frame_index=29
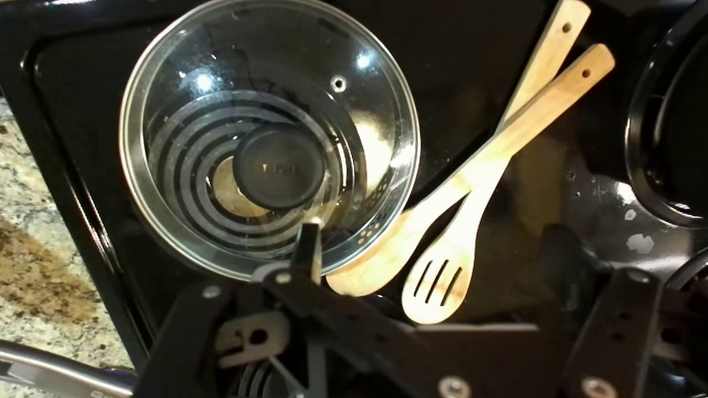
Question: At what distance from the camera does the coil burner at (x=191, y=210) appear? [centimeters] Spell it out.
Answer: Thirty-two centimetres

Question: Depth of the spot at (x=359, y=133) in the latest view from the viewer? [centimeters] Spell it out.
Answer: Thirty-one centimetres

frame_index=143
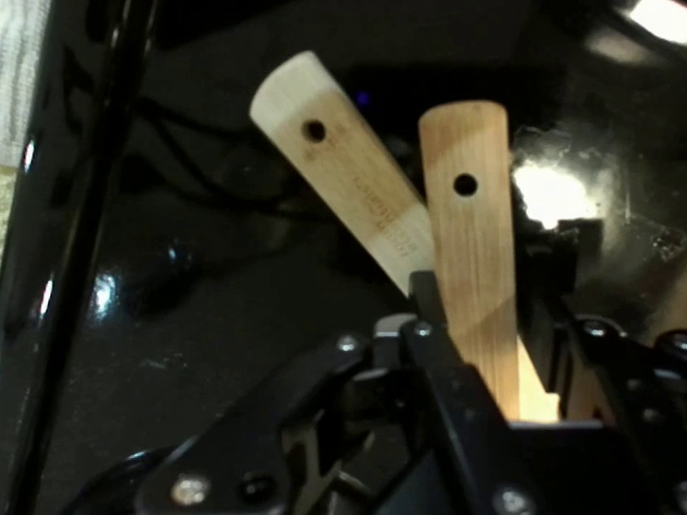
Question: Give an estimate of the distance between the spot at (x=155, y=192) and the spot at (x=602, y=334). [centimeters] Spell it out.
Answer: Fifteen centimetres

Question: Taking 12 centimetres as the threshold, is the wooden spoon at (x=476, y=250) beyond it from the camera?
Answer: Yes

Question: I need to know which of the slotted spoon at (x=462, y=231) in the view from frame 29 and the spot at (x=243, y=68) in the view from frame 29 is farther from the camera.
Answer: The slotted spoon at (x=462, y=231) in the view from frame 29

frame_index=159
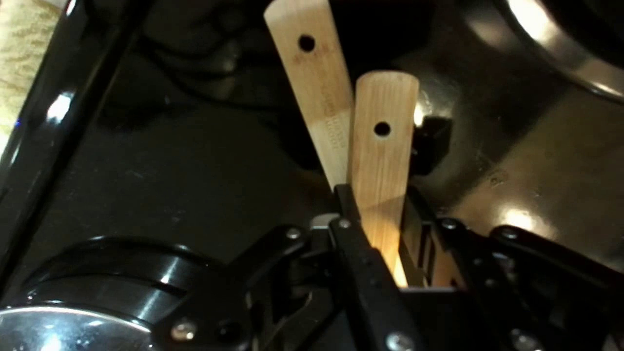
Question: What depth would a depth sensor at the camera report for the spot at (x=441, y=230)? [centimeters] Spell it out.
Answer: Thirteen centimetres

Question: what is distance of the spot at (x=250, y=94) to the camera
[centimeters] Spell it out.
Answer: Seventeen centimetres

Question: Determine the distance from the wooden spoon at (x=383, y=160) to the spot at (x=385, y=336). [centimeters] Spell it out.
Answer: Nine centimetres

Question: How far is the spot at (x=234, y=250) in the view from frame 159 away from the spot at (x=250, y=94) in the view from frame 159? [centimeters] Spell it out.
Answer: Nine centimetres

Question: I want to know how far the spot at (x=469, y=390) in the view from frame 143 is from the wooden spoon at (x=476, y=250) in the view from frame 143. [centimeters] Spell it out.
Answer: Seven centimetres

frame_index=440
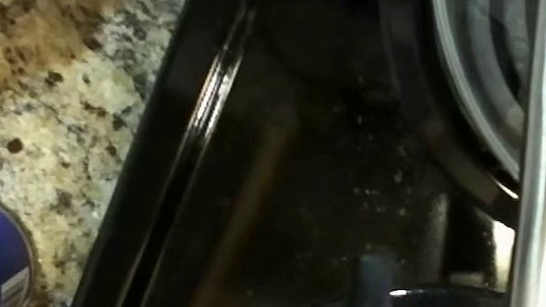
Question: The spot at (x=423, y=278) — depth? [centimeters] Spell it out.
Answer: Twenty-nine centimetres

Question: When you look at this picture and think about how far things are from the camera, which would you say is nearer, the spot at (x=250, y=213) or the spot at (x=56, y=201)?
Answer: The spot at (x=250, y=213)

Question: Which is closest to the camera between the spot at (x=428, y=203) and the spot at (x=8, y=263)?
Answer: The spot at (x=428, y=203)

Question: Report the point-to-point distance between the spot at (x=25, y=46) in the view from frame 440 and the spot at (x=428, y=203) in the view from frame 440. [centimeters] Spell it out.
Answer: Eighteen centimetres

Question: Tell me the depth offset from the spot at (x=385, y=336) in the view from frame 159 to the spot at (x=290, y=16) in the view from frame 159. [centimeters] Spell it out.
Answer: Seven centimetres

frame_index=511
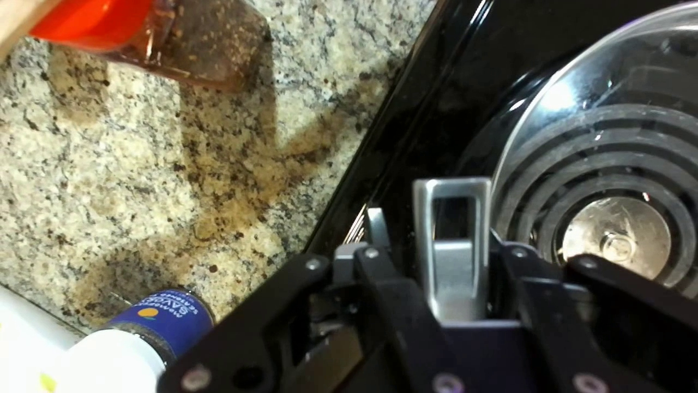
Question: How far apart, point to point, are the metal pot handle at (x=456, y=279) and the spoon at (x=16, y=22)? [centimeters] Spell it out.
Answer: Seventeen centimetres

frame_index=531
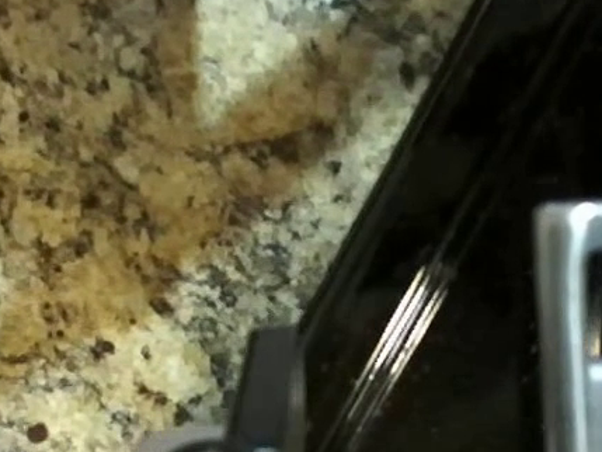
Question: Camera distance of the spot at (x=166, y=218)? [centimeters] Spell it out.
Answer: Thirty centimetres

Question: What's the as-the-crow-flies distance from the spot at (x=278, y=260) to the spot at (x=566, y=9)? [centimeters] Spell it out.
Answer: Twelve centimetres

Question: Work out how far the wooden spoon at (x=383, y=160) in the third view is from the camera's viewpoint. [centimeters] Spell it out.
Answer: Sixteen centimetres

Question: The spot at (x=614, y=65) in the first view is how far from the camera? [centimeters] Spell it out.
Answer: Thirty-two centimetres

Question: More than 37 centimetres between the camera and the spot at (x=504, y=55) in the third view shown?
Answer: No

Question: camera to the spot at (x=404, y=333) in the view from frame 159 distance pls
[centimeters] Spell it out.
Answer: Seven centimetres

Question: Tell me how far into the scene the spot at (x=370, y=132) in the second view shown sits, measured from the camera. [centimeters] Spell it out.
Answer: Fifteen centimetres

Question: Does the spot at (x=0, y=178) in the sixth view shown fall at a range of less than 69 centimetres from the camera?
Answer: Yes

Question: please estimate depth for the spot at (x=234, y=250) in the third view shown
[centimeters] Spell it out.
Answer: Twenty centimetres

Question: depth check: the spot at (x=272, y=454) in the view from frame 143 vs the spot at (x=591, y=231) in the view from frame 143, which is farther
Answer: The spot at (x=591, y=231) in the view from frame 143

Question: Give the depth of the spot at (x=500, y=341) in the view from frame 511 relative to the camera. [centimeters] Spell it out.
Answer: Nine centimetres

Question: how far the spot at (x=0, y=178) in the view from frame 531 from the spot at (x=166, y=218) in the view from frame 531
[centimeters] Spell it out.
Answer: Five centimetres

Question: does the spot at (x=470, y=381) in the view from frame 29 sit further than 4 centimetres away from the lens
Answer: Yes

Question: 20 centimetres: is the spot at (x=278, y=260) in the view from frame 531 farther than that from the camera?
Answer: Yes

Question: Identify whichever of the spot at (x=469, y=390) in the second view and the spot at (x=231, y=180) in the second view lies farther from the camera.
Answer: The spot at (x=231, y=180) in the second view

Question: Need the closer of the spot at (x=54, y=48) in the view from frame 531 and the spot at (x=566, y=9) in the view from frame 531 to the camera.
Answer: The spot at (x=566, y=9) in the view from frame 531

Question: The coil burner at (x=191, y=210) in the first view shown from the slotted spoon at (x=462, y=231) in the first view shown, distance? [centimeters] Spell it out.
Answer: Twenty-three centimetres

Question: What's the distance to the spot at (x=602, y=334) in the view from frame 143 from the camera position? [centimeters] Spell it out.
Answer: Twelve centimetres

